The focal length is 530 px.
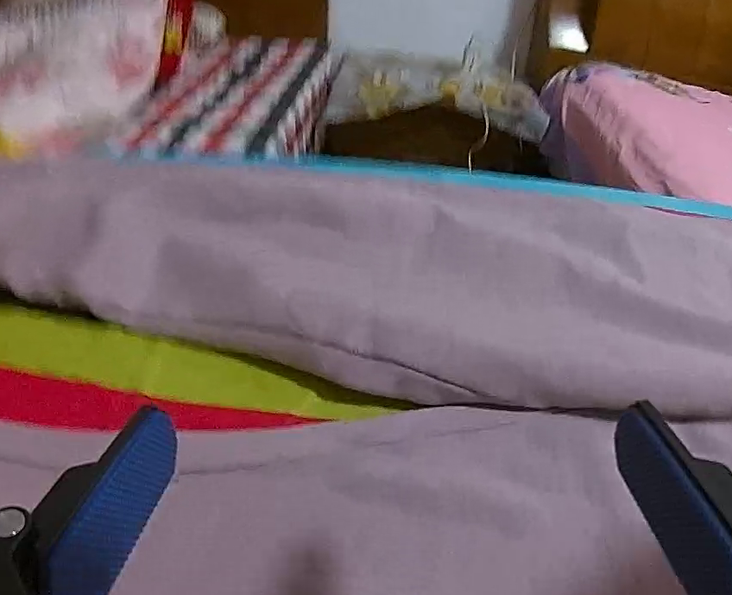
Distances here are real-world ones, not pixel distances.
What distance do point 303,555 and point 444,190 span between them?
0.293 meters

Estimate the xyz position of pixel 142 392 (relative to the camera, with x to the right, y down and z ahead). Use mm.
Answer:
(-110, 48, 244)

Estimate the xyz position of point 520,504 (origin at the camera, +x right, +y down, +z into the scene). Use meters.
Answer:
(0.064, 0.088, 0.206)

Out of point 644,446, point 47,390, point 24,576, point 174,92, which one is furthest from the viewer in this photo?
point 174,92

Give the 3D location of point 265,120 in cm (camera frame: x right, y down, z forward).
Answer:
(-20.2, -34.7, 100.2)

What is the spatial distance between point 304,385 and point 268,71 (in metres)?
1.167

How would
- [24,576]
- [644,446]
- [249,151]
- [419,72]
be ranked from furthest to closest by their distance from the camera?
1. [419,72]
2. [249,151]
3. [644,446]
4. [24,576]

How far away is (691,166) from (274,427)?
2.812ft

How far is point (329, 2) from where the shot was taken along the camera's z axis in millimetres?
1377

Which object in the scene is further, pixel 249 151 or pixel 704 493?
pixel 249 151

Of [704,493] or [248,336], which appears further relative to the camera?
[248,336]

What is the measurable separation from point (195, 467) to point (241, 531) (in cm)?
3.6

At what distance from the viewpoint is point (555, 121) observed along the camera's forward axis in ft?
3.846

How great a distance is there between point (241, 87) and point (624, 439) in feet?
3.965

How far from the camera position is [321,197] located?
14.56 inches

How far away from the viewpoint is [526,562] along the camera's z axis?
18.6cm

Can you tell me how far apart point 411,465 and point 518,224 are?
21.1 cm

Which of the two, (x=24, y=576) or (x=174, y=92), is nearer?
(x=24, y=576)

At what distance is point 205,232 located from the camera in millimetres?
327

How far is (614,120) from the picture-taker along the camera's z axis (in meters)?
0.963

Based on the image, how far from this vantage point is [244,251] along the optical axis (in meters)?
0.314

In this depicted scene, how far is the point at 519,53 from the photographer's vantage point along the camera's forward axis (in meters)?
1.455

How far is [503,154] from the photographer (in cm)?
125.8
